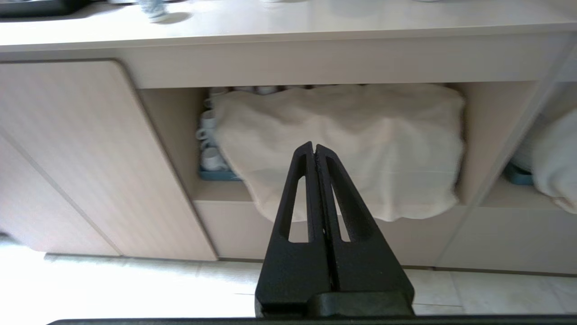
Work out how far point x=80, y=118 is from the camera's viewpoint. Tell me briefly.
68.8 centimetres, roughly.
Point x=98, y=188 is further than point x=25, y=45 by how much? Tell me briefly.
Point x=98, y=188 is 30.3 centimetres farther back.
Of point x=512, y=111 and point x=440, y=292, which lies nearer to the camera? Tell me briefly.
Should be point x=512, y=111.
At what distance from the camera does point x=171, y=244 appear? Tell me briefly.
Approximately 107.8 centimetres.
